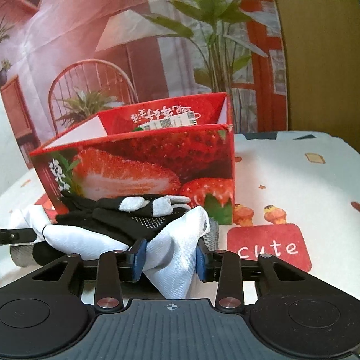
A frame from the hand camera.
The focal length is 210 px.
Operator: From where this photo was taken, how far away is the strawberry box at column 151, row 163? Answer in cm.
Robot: 22.9
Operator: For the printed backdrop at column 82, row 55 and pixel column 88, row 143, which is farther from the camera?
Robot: printed backdrop at column 82, row 55
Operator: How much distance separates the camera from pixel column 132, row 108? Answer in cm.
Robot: 43.6
